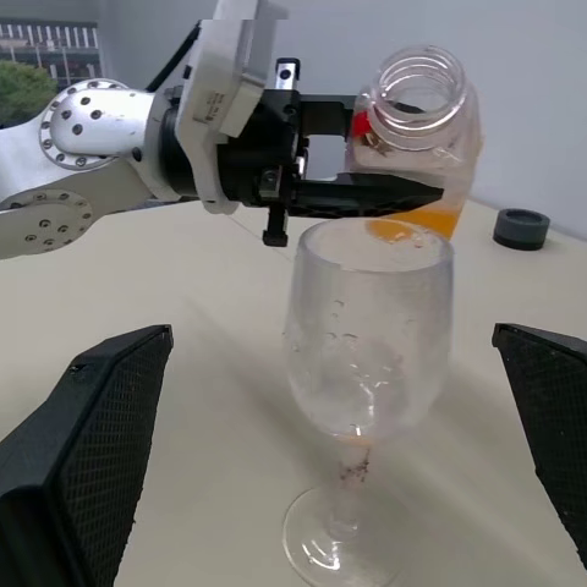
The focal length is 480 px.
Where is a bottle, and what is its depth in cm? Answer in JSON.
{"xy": [415, 127], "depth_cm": 20.9}
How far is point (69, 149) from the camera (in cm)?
24.8
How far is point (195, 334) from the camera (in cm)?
44.7
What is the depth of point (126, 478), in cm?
7.7
